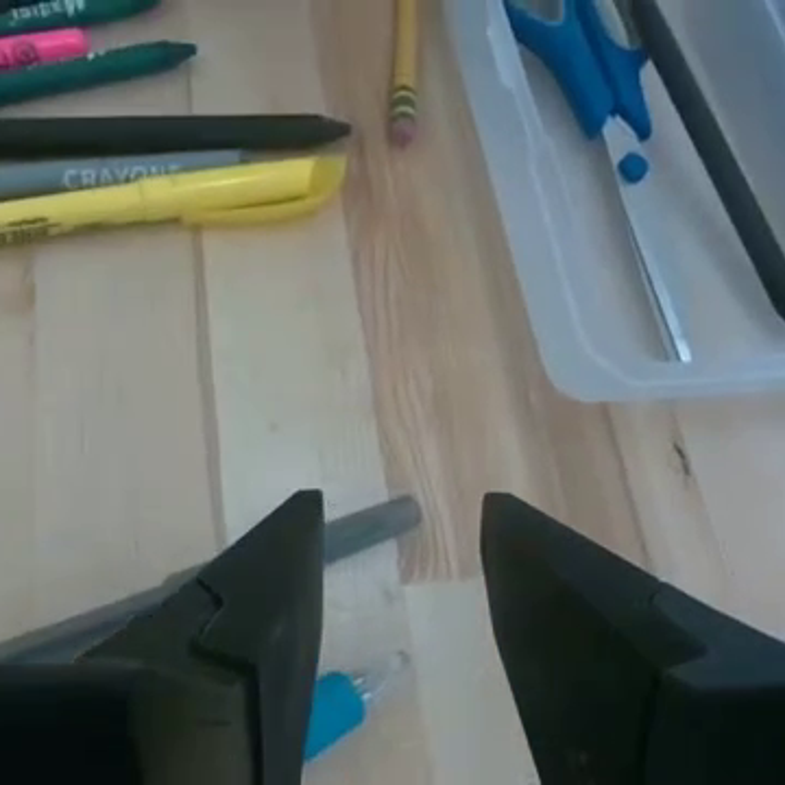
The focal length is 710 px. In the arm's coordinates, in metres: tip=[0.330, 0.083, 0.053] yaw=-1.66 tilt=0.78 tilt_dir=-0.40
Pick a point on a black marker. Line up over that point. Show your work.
Black marker: pixel (75, 136)
Going straight down, the gripper lands at: (295, 577)
Error right in the image: about -0.068 m
Error up in the image: about 0.116 m
Image right, in the arm's axes = (cos(yaw), sin(yaw)) = (cos(-1.66), sin(-1.66)) = (-0.089, -0.996)
Image up, in the arm's axes = (-sin(yaw), cos(yaw)) = (0.996, -0.089)
Move = error right * image right + error up * image up = -0.068 * (-0.089, -0.996) + 0.116 * (0.996, -0.089) = (0.122, 0.057) m
Goal = tip + move = (0.330, 0.083) + (0.122, 0.057) = (0.452, 0.140) m
Distance to move = sqrt(0.122^2 + 0.057^2) = 0.135 m
Lined up to begin with (within 0.02 m)? 0.135 >= 0.02, so no
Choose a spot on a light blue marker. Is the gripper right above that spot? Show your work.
Light blue marker: pixel (341, 709)
Going straight down, the gripper lands at: (295, 577)
Error right in the image: about 0.009 m
Error up in the image: about -0.029 m
Image right, in the arm's axes = (cos(yaw), sin(yaw)) = (cos(-1.66), sin(-1.66)) = (-0.089, -0.996)
Image up, in the arm's axes = (-sin(yaw), cos(yaw)) = (0.996, -0.089)
Move = error right * image right + error up * image up = 0.009 * (-0.089, -0.996) + (-0.029) * (0.996, -0.089) = (-0.030, -0.006) m
Goal = tip + move = (0.330, 0.083) + (-0.030, -0.006) = (0.300, 0.077) m
Distance to move = sqrt((-0.030)^2 + (-0.006)^2) = 0.031 m
Lined up (within 0.02 m)? 0.031 >= 0.02, so no
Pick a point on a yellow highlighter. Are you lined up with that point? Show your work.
Yellow highlighter: pixel (86, 212)
Going straight down, the gripper lands at: (295, 577)
Error right in the image: about -0.061 m
Error up in the image: about 0.090 m
Image right, in the arm's axes = (cos(yaw), sin(yaw)) = (cos(-1.66), sin(-1.66)) = (-0.089, -0.996)
Image up, in the arm's axes = (-sin(yaw), cos(yaw)) = (0.996, -0.089)
Move = error right * image right + error up * image up = -0.061 * (-0.089, -0.996) + 0.090 * (0.996, -0.089) = (0.095, 0.053) m
Goal = tip + move = (0.330, 0.083) + (0.095, 0.053) = (0.425, 0.136) m
Distance to move = sqrt(0.095^2 + 0.053^2) = 0.109 m
Lined up (within 0.02 m)? 0.109 >= 0.02, so no
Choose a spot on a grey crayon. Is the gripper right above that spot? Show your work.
Grey crayon: pixel (358, 526)
Going straight down, the gripper lands at: (295, 577)
Error right in the image: about 0.015 m
Error up in the image: about 0.013 m
Image right, in the arm's axes = (cos(yaw), sin(yaw)) = (cos(-1.66), sin(-1.66)) = (-0.089, -0.996)
Image up, in the arm's axes = (-sin(yaw), cos(yaw)) = (0.996, -0.089)
Move = error right * image right + error up * image up = 0.015 * (-0.089, -0.996) + 0.013 * (0.996, -0.089) = (0.012, -0.016) m
Goal = tip + move = (0.330, 0.083) + (0.012, -0.016) = (0.342, 0.067) m
Distance to move = sqrt(0.012^2 + (-0.016)^2) = 0.02000 m
Lined up (within 0.02 m)? 0.02000 >= 0.02, so no
